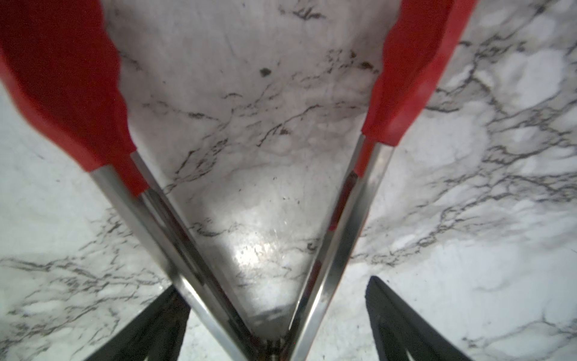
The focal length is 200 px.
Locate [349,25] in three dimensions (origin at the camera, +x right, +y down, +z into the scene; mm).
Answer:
(26, -52, 75)

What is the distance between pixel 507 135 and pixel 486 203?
3.2 centimetres

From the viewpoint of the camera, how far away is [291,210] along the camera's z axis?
96 millimetres

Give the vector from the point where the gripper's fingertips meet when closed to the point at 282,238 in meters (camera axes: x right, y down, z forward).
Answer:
(0.002, -0.020, 0.006)

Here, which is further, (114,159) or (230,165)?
(230,165)

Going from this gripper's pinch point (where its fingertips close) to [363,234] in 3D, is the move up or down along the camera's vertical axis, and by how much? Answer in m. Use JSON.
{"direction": "up", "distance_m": 0.021}

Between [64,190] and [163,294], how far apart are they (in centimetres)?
6.0

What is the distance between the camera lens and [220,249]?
10.0cm

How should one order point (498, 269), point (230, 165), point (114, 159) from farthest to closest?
1. point (498, 269)
2. point (230, 165)
3. point (114, 159)

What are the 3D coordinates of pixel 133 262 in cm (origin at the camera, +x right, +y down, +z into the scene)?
(-7.2, 4.1, 9.9)

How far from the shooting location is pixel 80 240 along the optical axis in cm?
9.4

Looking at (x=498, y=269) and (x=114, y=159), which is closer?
(x=114, y=159)

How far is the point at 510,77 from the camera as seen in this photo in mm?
85

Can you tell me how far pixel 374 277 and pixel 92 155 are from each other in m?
0.115

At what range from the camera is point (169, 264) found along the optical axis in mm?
75

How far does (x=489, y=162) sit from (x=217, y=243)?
13.5 centimetres

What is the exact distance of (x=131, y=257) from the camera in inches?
3.87

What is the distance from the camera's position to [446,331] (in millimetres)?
128

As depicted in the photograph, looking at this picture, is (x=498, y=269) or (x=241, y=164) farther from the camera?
(x=498, y=269)

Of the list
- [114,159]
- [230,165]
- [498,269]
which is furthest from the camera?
[498,269]

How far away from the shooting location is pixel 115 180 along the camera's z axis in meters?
0.066

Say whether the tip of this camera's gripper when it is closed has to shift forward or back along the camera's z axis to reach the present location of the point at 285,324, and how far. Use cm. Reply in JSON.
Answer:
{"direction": "forward", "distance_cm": 2.3}

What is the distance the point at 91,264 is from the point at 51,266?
0.018m

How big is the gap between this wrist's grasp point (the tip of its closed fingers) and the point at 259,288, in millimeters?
19

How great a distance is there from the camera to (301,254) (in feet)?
0.342

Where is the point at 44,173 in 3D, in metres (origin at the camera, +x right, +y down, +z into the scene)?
(-0.099, 0.000, 0.084)
